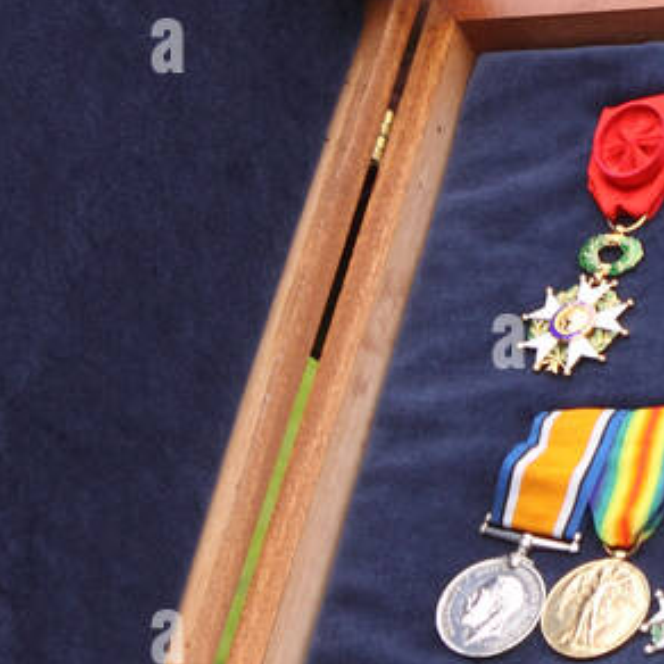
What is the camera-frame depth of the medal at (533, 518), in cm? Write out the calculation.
Edges: (587, 408), (465, 657)
Real span across the view ≈ 18.2 cm
Apparent span = √((587 − 465)² + (657 − 408)²) = 277 px
Focal length ≈ 3480 px
Distance = focal length × real span ÷ apparent span = 3480 × 18.2 ÷ 277 = 228.6 cm
